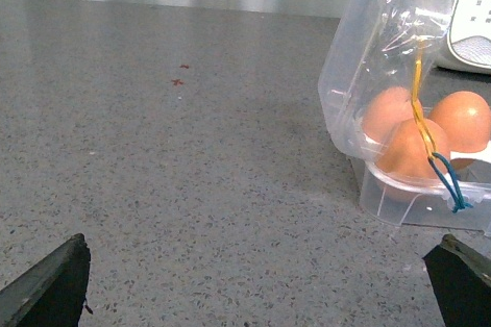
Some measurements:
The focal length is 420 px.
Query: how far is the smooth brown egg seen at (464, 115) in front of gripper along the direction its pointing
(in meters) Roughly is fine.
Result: Estimated 0.18 meters.
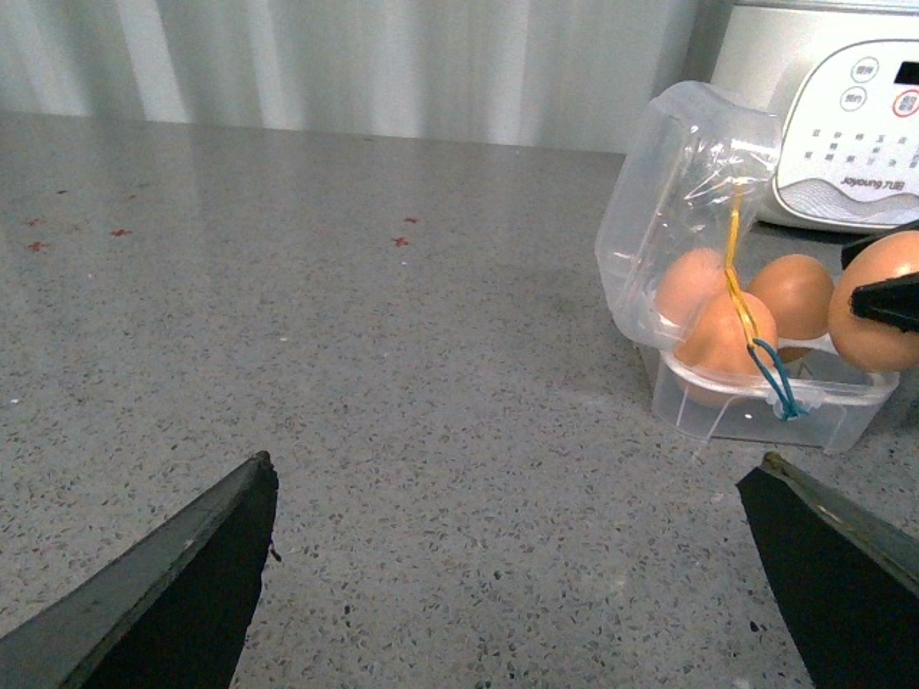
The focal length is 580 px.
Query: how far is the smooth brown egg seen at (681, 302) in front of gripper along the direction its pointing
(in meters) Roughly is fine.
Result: Estimated 0.15 meters.
